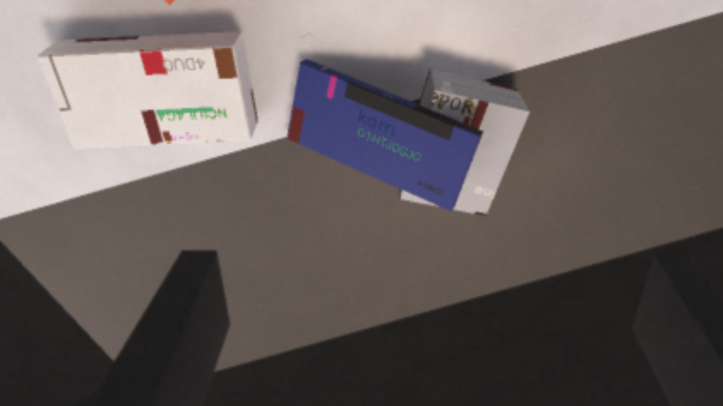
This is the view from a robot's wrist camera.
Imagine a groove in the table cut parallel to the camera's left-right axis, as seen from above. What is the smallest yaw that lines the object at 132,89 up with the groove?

4 degrees

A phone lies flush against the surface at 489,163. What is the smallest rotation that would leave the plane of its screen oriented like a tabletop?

0 degrees

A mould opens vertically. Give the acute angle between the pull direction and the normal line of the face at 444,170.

24 degrees

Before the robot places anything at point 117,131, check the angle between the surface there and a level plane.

0 degrees

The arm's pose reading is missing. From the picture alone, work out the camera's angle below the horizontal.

56 degrees

